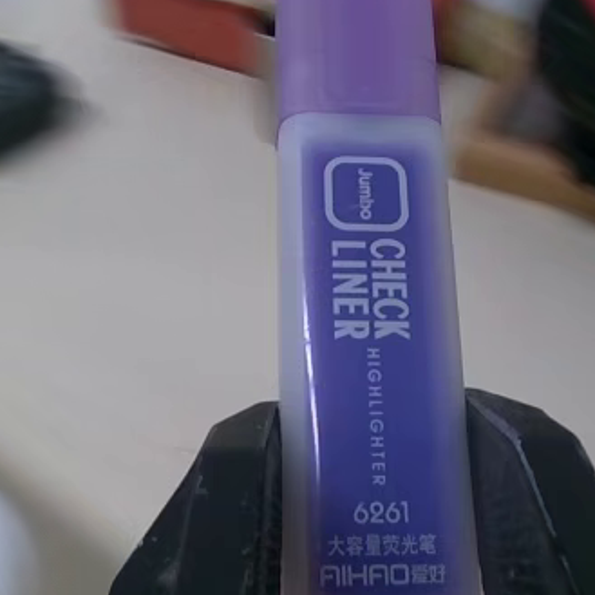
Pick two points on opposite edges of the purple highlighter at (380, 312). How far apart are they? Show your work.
Actual size ~ 2.3 cm
Edges: (283, 315), (457, 310)
Apparent size = sqrt((457 - 283)**2 + (315 - 310)**2) = 174 px
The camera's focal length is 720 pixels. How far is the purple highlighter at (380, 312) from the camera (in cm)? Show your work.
Distance from the camera = focal length * actual size / apparent size = 720 * 2.3 / 174 = 9.5 cm
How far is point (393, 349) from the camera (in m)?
0.093
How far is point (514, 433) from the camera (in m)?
0.080
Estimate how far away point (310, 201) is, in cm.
9.9
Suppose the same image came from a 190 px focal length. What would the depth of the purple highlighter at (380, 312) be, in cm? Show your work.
Distance from the camera = focal length * actual size / apparent size = 190 * 2.3 / 174 = 2.5 cm
